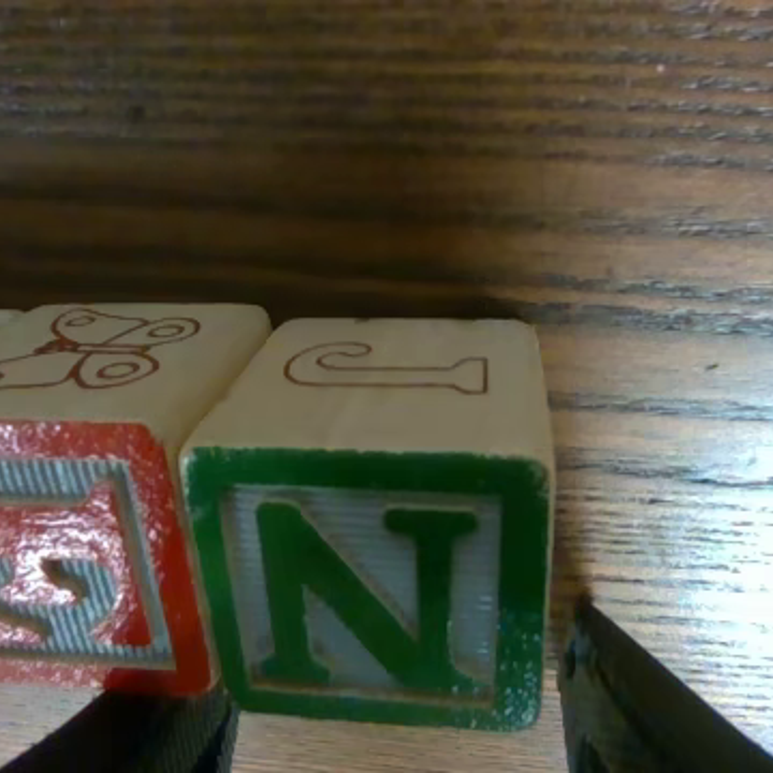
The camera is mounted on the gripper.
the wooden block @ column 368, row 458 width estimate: 2.8 centimetres
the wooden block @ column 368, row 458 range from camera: 5.3 centimetres
